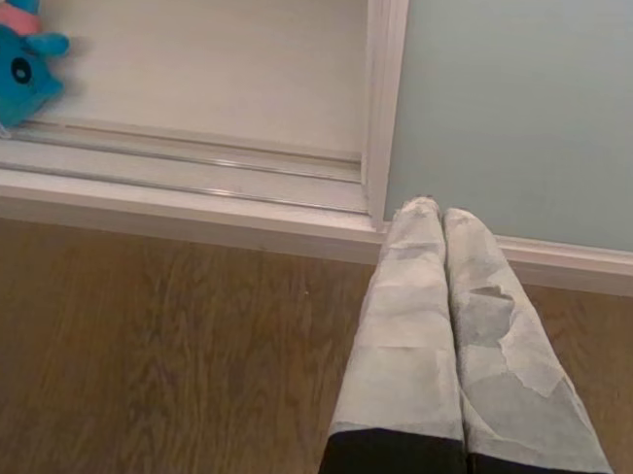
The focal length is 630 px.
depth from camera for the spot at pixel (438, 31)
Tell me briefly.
The depth of the spot at pixel (438, 31) is 46.2 cm.
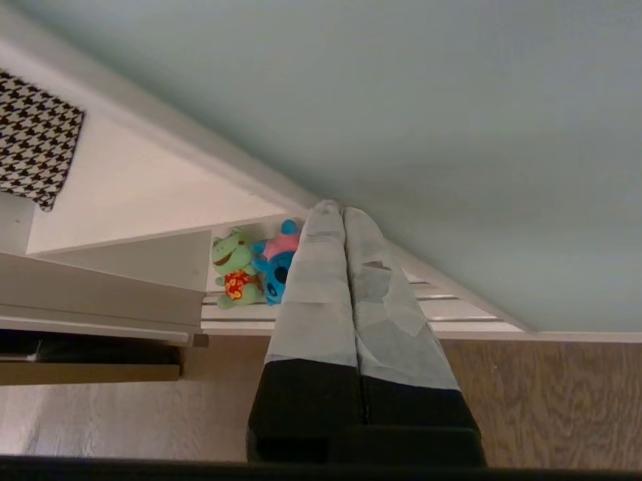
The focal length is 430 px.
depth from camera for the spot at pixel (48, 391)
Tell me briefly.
The depth of the spot at pixel (48, 391) is 150.2 cm.
